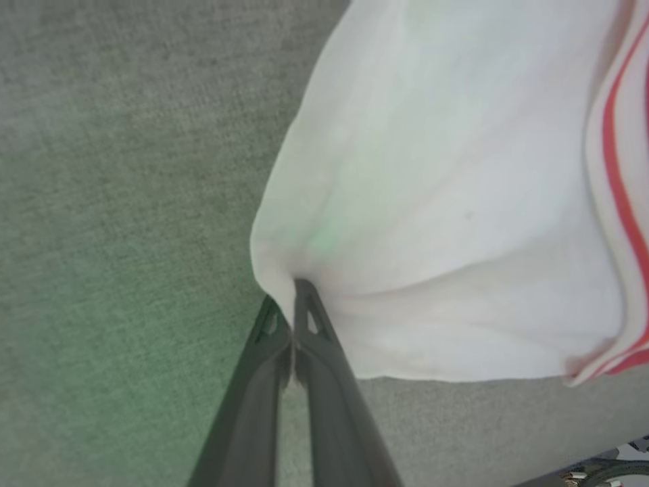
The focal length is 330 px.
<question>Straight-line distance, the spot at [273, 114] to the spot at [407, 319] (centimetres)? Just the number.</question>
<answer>6.5</answer>
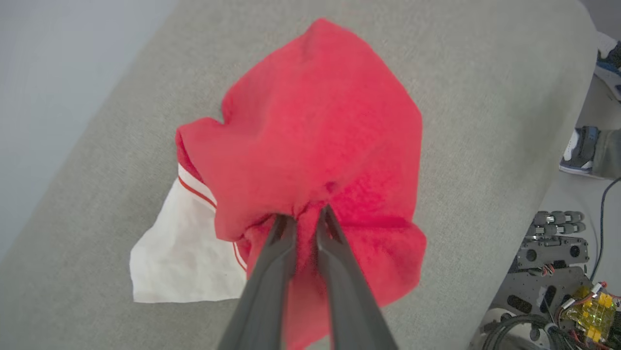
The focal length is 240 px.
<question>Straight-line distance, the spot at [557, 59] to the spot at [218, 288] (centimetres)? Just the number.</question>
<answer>48.1</answer>
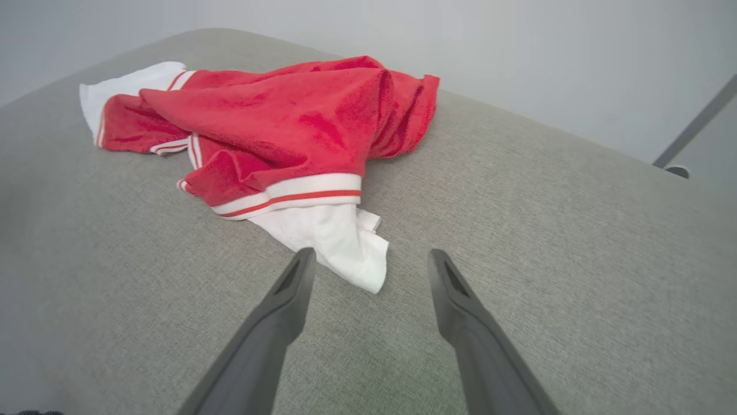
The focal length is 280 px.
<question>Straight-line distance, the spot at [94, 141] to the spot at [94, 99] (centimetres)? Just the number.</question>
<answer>8.7</answer>
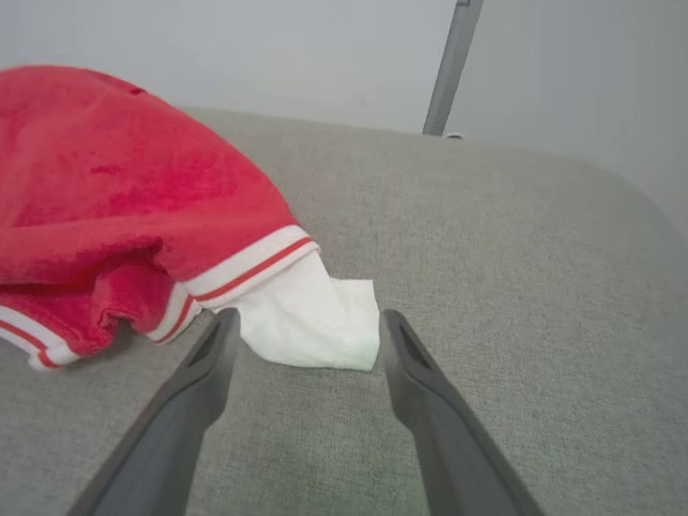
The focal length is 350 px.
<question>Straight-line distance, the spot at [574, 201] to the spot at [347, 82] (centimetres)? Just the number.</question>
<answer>37.4</answer>
